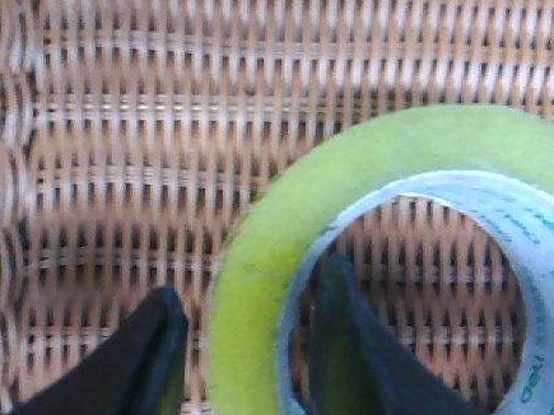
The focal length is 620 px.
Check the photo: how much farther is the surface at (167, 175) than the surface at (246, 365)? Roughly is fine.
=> 54 millimeters
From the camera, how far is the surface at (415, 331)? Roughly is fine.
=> 186 millimeters
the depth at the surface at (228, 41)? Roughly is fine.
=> 192 millimeters
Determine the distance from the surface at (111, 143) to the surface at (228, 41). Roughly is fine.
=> 48 millimeters
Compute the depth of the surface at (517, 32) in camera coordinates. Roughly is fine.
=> 195 millimeters
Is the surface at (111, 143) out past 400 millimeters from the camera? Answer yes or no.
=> no
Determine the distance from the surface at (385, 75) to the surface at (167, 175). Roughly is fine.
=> 73 millimeters
